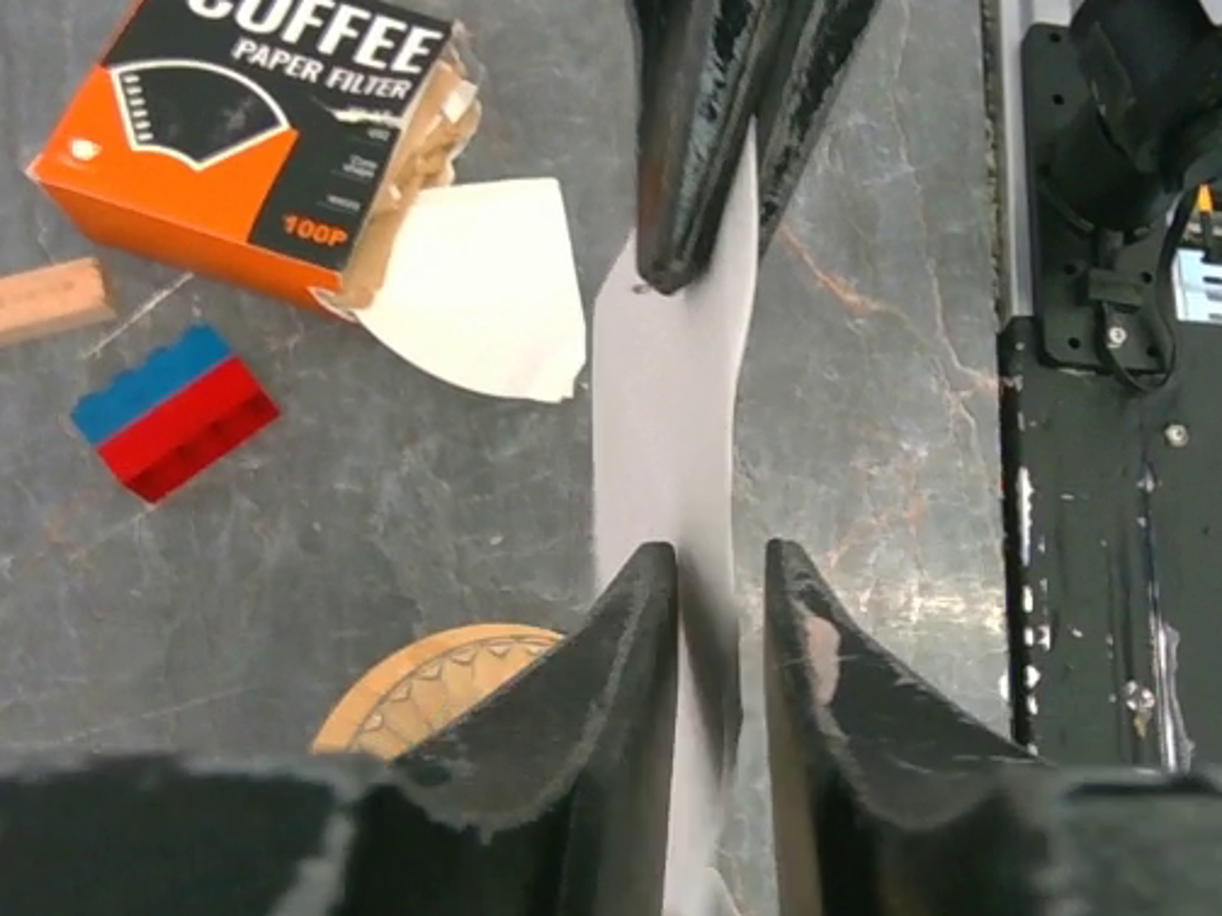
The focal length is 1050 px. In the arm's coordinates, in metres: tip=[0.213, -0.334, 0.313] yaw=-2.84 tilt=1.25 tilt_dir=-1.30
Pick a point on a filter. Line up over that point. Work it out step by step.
Filter: at (669, 385)
Going straight down, the gripper lands at: (663, 741)
Gap right in the image ≈ -0.007 m
Gap up in the image ≈ 0.021 m
Image right, in the arm's axes = (cos(yaw), sin(yaw)) = (cos(-2.84), sin(-2.84)) = (-0.955, -0.297)
Image up, in the arm's axes = (-sin(yaw), cos(yaw)) = (0.297, -0.955)
Move = gap right × image right + gap up × image up = -0.007 × (-0.955, -0.297) + 0.021 × (0.297, -0.955) = (0.013, -0.018) m
Goal = tip + move = (0.213, -0.334) + (0.013, -0.018) = (0.226, -0.352) m
Length of the move = √(0.013² + (-0.018)²) = 0.022 m
Lined up before moving (within 0.02 m)? 0.022 ≥ 0.02, so no
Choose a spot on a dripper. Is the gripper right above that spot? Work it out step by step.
Dripper: at (414, 686)
Going straight down, the gripper lands at: (663, 741)
Gap right in the image ≈ -0.081 m
Gap up in the image ≈ 0.008 m
Image right, in the arm's axes = (cos(yaw), sin(yaw)) = (cos(-2.84), sin(-2.84)) = (-0.955, -0.297)
Image up, in the arm's axes = (-sin(yaw), cos(yaw)) = (0.297, -0.955)
Move = gap right × image right + gap up × image up = -0.081 × (-0.955, -0.297) + 0.008 × (0.297, -0.955) = (0.080, 0.016) m
Goal = tip + move = (0.213, -0.334) + (0.080, 0.016) = (0.293, -0.318) m
Length of the move = √(0.080² + 0.016²) = 0.082 m
Lined up (within 0.02 m)? 0.082 ≥ 0.02, so no
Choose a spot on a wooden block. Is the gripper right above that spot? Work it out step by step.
Wooden block: at (8, 307)
Going straight down, the gripper lands at: (663, 741)
Gap right in the image ≈ -0.279 m
Gap up in the image ≈ 0.173 m
Image right, in the arm's axes = (cos(yaw), sin(yaw)) = (cos(-2.84), sin(-2.84)) = (-0.955, -0.297)
Image up, in the arm's axes = (-sin(yaw), cos(yaw)) = (0.297, -0.955)
Move = gap right × image right + gap up × image up = -0.279 × (-0.955, -0.297) + 0.173 × (0.297, -0.955) = (0.318, -0.082) m
Goal = tip + move = (0.213, -0.334) + (0.318, -0.082) = (0.531, -0.416) m
Length of the move = √(0.318² + (-0.082)²) = 0.328 m
Lined up (within 0.02 m)? 0.328 ≥ 0.02, so no
